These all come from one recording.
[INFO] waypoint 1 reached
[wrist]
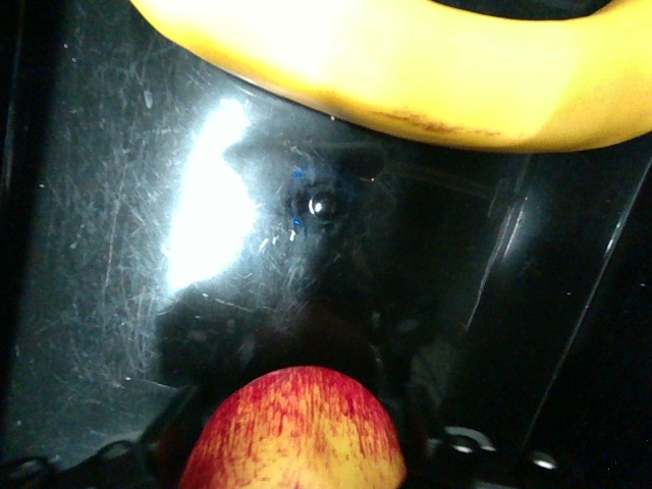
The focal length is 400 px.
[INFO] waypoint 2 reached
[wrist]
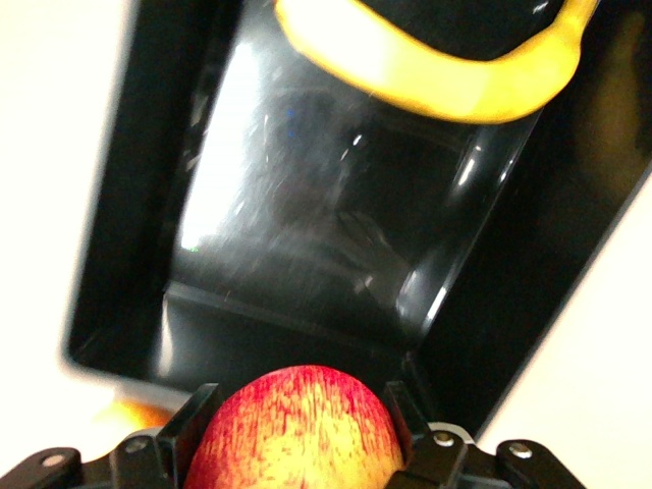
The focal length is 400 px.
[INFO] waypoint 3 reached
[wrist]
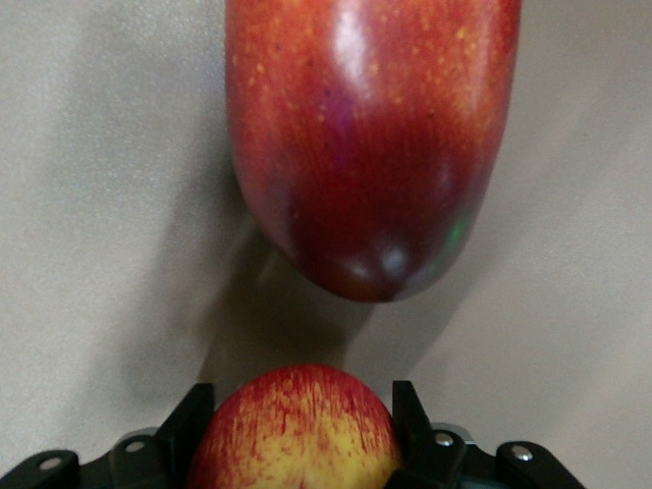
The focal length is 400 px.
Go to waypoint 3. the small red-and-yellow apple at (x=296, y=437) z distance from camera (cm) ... 10.1
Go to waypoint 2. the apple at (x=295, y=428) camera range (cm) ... 10.6
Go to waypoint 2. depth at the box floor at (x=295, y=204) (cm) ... 27.5
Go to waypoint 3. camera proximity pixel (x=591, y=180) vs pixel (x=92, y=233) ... pixel (x=92, y=233)
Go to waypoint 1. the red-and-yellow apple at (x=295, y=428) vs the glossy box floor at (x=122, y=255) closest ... red-and-yellow apple
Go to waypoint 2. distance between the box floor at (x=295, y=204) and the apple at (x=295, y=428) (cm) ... 18.8
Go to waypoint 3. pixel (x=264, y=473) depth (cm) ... 9.6
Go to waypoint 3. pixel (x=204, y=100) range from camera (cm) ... 11.6
